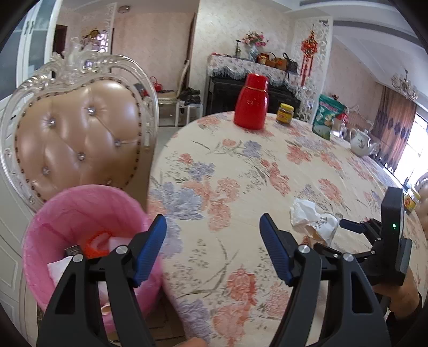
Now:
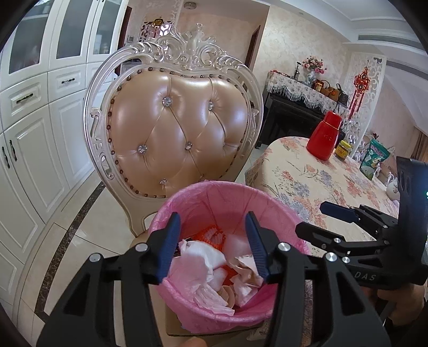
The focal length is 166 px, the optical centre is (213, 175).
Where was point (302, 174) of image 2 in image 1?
[212, 151]
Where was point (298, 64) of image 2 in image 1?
[238, 42]
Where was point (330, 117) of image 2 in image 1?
[252, 79]
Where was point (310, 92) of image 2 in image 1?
[254, 66]
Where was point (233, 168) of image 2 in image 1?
[143, 164]
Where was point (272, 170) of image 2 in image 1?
[165, 157]
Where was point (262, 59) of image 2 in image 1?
[199, 46]
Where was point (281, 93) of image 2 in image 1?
[223, 75]
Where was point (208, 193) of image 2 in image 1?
[73, 200]
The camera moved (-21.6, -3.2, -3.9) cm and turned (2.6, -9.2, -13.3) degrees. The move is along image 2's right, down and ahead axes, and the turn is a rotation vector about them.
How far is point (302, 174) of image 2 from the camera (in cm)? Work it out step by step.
In image 1: (212, 151)
Lens distortion: too large to triangulate
Depth: about 49.5 cm
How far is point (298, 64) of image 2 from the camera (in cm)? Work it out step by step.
In image 1: (238, 42)
Lens distortion: too large to triangulate
Depth: about 198.0 cm
